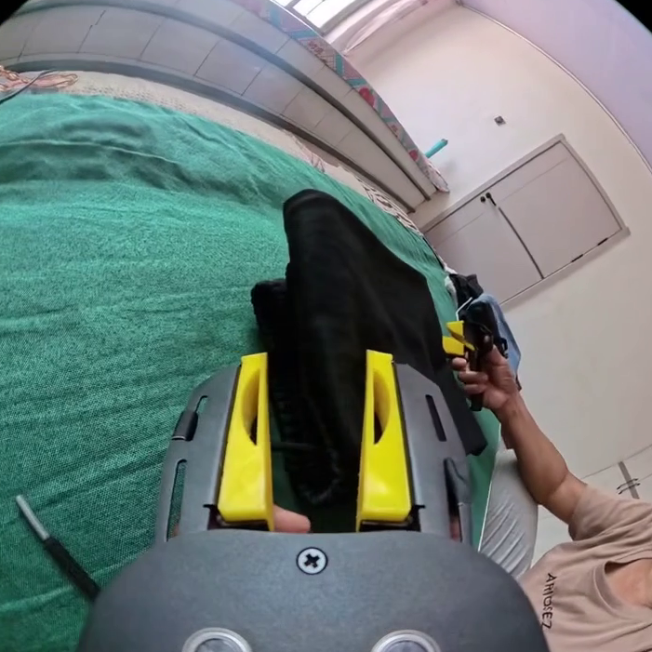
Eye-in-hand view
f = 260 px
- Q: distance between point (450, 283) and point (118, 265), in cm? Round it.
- The distance is about 128 cm.
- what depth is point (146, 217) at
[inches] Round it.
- Point (146, 217) sits about 9 in away.
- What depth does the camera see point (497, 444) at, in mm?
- 675 mm from the camera.
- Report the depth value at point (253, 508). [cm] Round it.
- Approximately 6 cm.
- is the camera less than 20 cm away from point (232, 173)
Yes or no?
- No.
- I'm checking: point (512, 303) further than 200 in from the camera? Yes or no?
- No.
